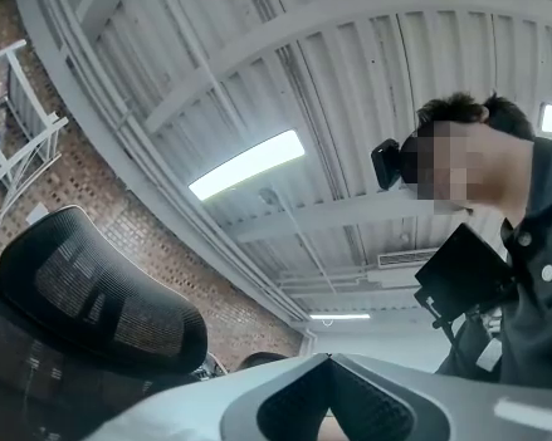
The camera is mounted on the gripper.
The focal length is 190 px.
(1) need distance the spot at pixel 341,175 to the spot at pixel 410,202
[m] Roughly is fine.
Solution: 0.76 meters
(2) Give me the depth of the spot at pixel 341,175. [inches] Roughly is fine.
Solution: 75 inches
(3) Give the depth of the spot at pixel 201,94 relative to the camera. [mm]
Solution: 1744 millimeters
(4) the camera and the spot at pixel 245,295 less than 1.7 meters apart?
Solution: No
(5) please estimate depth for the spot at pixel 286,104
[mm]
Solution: 1631 millimeters
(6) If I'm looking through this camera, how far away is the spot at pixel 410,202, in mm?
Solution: 1588 millimeters
